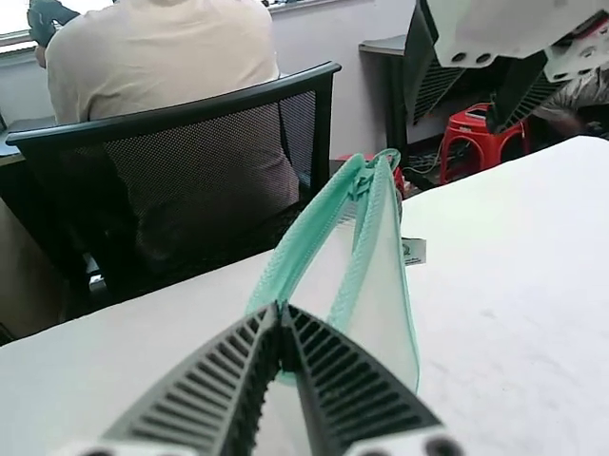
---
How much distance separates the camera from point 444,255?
That's 38 cm.
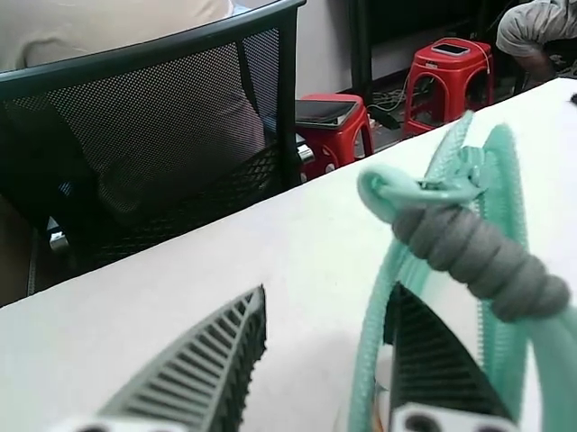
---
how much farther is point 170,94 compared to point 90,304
The gap is 22 cm.
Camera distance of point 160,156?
It's roughly 67 cm from the lens.
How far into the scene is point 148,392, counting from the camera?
About 9 cm.
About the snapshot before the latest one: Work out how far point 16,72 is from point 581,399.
Looks like 166 cm.
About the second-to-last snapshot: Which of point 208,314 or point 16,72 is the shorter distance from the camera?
The nearer one is point 208,314.
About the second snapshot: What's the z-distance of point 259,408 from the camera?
Looks like 29 cm.
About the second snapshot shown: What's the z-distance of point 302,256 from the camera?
39 cm.
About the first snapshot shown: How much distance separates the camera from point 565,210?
Roughly 41 cm.
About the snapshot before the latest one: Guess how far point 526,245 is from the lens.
About 38 cm from the camera.
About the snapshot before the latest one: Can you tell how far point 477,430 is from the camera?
It's roughly 26 cm from the lens.
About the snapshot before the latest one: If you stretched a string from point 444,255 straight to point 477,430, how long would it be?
16 cm
